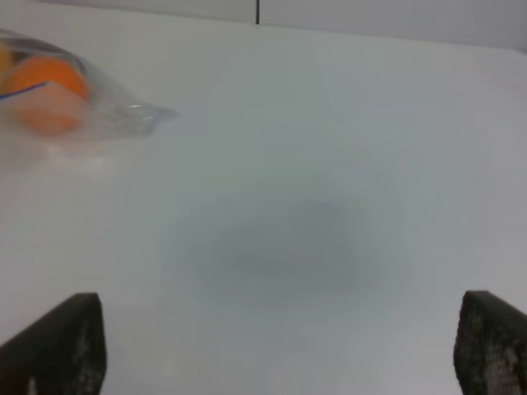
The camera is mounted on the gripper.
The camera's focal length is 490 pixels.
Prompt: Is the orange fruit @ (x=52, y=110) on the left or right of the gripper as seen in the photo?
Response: Left.

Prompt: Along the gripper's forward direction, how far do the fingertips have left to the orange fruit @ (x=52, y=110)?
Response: Around 0.356 m.

